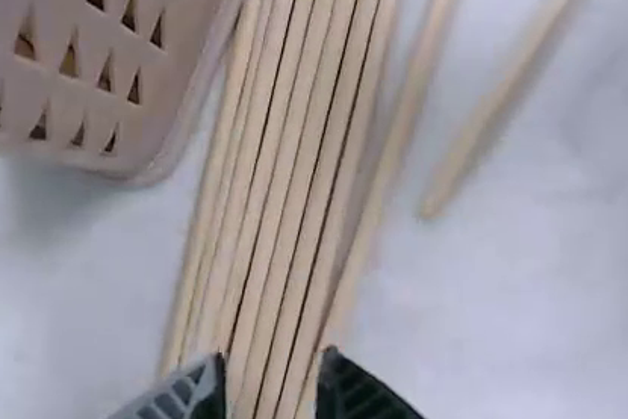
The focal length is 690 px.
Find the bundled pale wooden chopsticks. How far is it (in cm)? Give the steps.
Location: (289, 195)
Endpoints: (210, 154), (358, 189)
Apparent size = √((358 - 210)² + (189 - 154)²) = 152 px
Physical size ≈ 4.4 cm
Depth = focal length × physical size / apparent size = 690 × 4.4 / 152 = 20.0 cm
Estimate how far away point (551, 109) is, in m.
0.177
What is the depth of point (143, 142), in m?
0.192
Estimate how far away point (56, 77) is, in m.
0.144
